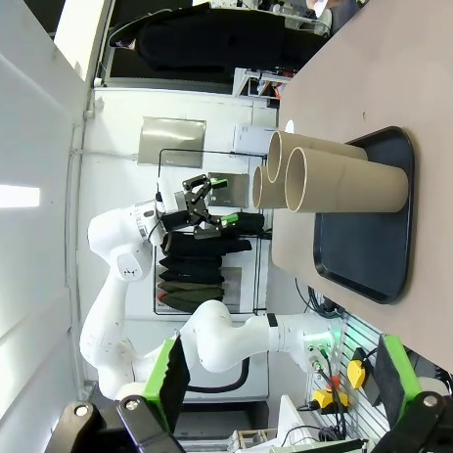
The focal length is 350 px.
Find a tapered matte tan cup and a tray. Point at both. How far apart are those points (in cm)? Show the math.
Tapered matte tan cup: at (325, 181), depth ≈ 42.1 cm
Tray: at (362, 249), depth ≈ 59.4 cm
Difference across the image ≈ 12.3 cm
Depth difference = 59.4 - 42.1 = 17.3 cm
Straight-line distance = √(difference across the image² + depth difference²) = √(12.3² + 17.3²) = 21.2 cm
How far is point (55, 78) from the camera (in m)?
2.51
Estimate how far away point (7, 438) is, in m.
1.91
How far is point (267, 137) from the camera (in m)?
4.20
